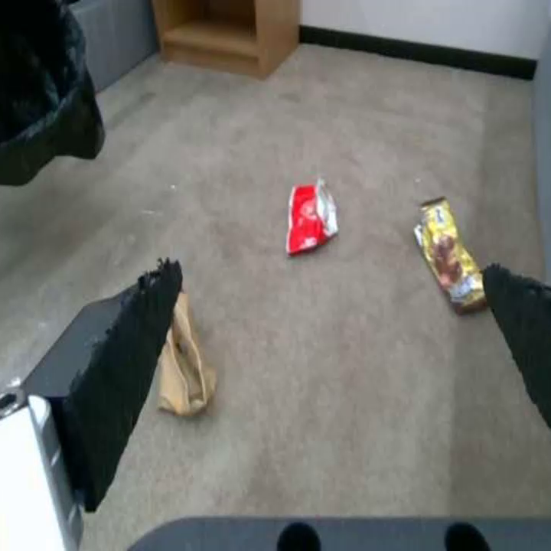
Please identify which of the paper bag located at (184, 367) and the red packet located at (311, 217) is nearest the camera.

The paper bag

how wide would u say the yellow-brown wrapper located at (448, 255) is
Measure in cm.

7.2cm

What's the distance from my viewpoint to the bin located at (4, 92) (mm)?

544mm

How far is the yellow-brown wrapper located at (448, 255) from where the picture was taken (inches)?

27.2in

